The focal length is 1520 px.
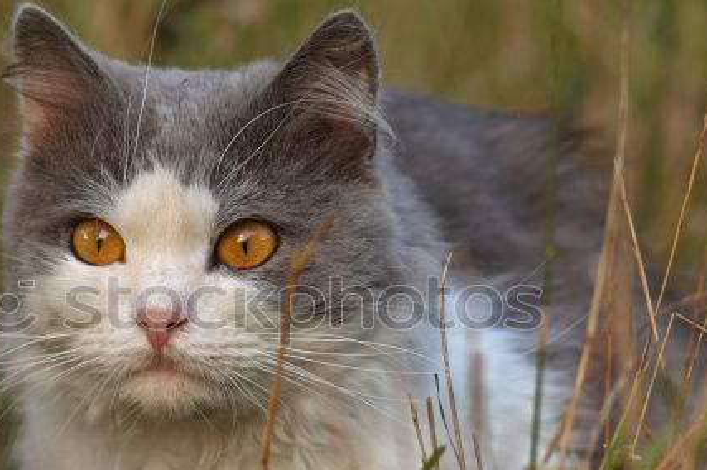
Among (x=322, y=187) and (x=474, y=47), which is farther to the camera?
(x=474, y=47)

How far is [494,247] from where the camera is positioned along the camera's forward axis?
3003 mm

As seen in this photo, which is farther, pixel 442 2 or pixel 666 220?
pixel 442 2

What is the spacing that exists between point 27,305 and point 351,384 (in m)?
0.53

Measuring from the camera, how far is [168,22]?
3.77 metres

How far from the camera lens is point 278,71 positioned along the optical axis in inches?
91.2

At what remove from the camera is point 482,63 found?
474cm

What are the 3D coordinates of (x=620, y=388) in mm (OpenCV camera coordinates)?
(344, 199, 1977)

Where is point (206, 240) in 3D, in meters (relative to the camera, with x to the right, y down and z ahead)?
(-0.22, 0.01, 2.25)

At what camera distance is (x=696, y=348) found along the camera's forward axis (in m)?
2.08

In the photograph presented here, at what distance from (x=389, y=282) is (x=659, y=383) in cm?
75

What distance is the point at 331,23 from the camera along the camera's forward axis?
2.30m

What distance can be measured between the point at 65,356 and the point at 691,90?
97.0 inches

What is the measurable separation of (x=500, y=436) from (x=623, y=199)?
51 cm

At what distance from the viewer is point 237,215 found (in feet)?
7.45

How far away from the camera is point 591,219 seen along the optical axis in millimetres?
3277

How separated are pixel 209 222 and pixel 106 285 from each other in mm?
179

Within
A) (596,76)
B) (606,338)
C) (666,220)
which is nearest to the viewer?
(606,338)

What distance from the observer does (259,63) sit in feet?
8.67

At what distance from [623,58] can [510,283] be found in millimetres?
903

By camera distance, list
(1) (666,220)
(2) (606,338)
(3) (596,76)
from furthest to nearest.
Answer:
(3) (596,76) → (1) (666,220) → (2) (606,338)

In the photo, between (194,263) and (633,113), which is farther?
(633,113)

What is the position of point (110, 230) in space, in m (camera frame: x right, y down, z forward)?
(-0.37, -0.01, 2.30)
